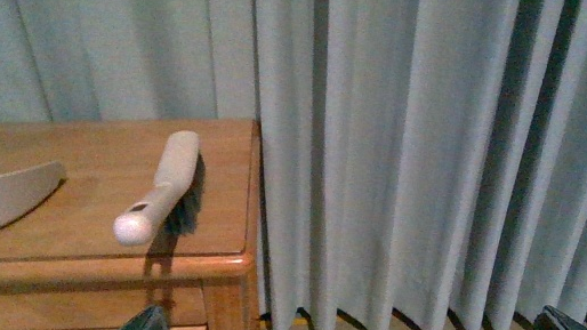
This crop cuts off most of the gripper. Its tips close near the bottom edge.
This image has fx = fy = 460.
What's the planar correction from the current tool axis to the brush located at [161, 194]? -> left 141 millimetres, down 112 millimetres
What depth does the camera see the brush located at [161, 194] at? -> 405 millimetres
